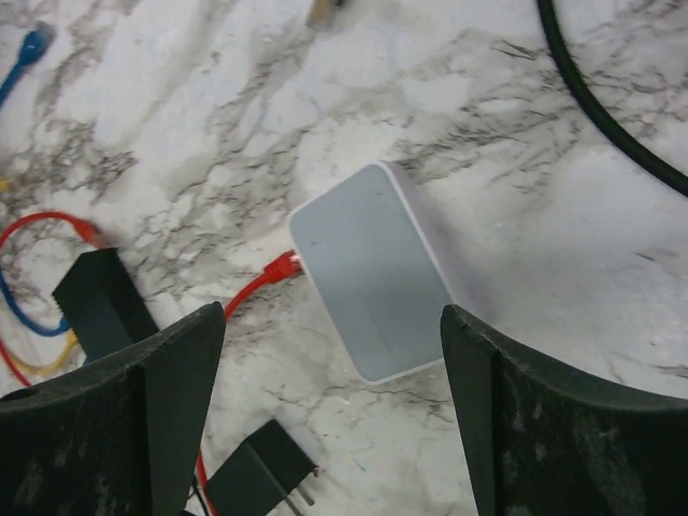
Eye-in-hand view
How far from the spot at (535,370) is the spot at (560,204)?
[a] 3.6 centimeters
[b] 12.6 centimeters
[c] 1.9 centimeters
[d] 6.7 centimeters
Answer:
b
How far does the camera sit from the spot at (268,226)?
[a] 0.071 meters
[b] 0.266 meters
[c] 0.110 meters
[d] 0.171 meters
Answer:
b
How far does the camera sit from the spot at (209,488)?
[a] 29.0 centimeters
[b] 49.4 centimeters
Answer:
a
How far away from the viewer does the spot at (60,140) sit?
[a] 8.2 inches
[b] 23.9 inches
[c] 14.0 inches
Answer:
c
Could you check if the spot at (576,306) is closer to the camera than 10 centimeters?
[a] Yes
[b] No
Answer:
b
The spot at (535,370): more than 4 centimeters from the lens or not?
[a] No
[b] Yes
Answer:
b
